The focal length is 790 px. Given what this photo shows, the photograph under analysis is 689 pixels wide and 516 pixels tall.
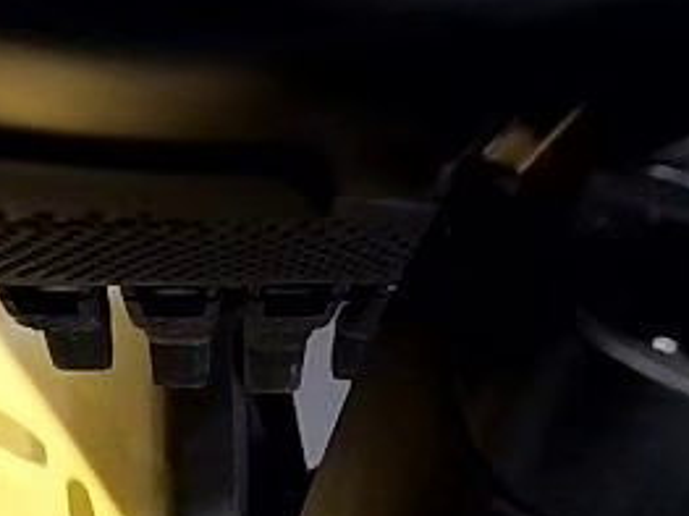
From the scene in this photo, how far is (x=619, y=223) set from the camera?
2.51 inches

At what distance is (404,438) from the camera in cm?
7.0

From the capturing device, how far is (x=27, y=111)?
0.065m

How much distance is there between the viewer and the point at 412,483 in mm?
69

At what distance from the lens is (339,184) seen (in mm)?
70

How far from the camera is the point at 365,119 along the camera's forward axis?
65 mm

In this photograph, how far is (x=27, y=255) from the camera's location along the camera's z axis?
3.45 inches

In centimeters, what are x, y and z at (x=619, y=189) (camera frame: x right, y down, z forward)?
(2.0, -0.4, 6.4)

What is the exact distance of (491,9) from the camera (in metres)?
0.059

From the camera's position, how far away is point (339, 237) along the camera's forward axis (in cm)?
7.9

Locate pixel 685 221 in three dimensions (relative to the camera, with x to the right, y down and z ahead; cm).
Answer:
(2.4, -0.2, 6.4)

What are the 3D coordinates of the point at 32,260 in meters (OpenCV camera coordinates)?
(-0.035, 0.000, 0.089)
